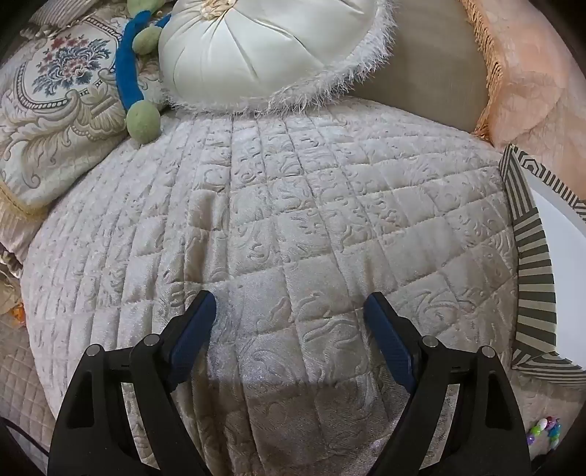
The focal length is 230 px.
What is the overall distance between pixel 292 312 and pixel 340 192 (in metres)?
0.09

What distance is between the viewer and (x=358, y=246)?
128mm

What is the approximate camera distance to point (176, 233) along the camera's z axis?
14.0 cm

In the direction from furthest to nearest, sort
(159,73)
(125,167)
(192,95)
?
(159,73) > (192,95) > (125,167)

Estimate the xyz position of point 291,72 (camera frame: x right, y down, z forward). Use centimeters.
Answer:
(0.2, -18.4, 19.9)

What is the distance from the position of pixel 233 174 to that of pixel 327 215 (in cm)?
8.7

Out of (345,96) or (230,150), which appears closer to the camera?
(230,150)

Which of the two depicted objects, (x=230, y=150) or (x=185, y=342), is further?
(x=230, y=150)

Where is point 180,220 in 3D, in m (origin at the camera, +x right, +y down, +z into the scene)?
(-0.079, -0.014, 0.148)

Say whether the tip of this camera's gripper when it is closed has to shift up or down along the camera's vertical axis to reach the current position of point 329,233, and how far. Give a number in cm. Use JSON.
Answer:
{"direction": "up", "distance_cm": 3.8}

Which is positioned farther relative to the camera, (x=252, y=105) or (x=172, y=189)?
(x=252, y=105)

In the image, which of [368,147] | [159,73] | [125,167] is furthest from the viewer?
[159,73]

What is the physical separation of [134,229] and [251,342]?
0.430 feet

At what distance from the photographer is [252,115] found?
0.25 m

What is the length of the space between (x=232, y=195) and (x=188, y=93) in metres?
0.22

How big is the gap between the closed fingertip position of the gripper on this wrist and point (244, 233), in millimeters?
49

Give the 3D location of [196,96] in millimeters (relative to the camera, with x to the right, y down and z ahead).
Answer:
(-129, -198, 246)

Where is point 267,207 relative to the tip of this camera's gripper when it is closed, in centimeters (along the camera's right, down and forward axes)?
(-1.5, -5.6, 2.0)

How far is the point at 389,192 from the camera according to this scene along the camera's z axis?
155mm

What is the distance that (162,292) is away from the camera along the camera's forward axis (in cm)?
11.4

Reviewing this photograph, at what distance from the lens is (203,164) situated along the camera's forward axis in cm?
19.1

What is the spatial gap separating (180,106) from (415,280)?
36.9cm

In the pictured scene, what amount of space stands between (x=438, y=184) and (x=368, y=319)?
0.14 meters

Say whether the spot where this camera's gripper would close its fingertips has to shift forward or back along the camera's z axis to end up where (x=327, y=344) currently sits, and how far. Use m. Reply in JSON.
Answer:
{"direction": "back", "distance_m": 0.034}

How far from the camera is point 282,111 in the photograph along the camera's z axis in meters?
0.24

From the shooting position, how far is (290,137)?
0.21m

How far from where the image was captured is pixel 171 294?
0.11m
